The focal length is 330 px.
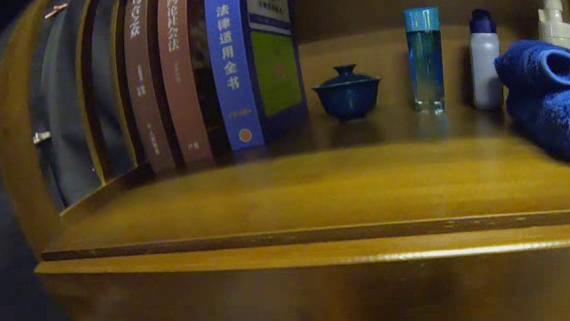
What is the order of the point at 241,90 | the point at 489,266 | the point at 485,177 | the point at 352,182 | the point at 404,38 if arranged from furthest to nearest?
the point at 404,38, the point at 241,90, the point at 352,182, the point at 485,177, the point at 489,266

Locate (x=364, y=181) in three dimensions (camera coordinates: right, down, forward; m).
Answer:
(0.036, 0.011, 0.146)

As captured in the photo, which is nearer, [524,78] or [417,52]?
[524,78]

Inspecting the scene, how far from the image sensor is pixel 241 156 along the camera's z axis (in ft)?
0.92

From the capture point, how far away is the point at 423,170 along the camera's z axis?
143 millimetres

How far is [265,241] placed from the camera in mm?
117

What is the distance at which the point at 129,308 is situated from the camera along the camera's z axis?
14.2 cm

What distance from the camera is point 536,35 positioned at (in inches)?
13.40

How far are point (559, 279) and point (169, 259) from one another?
0.15m

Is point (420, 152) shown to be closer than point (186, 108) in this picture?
Yes

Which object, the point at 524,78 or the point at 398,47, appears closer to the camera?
the point at 524,78

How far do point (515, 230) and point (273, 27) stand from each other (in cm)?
38.1

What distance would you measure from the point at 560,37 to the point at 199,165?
39.2cm

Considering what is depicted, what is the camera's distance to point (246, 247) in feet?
0.39

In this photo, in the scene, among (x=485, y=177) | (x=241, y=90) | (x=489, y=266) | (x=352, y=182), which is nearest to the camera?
(x=489, y=266)

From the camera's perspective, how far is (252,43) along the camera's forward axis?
32.7cm

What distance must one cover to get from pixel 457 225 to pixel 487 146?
0.10 metres

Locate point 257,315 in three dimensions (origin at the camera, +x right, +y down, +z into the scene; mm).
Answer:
(-14, 64, 111)

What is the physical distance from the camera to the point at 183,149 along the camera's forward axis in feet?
1.13

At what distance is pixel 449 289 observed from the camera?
0.269 feet

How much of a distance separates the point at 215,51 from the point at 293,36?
169mm

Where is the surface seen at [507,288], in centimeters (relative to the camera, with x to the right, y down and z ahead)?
(6.6, 4.3, 7.5)

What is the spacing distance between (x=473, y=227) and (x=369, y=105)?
264mm
